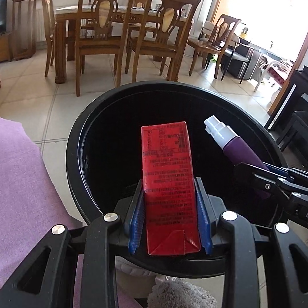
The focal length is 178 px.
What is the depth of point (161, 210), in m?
0.10
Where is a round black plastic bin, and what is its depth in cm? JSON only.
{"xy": [88, 126], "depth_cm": 18.2}
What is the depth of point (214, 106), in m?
0.30
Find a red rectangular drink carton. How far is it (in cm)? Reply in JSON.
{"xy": [168, 187], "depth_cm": 10.1}
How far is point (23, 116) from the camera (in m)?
1.09
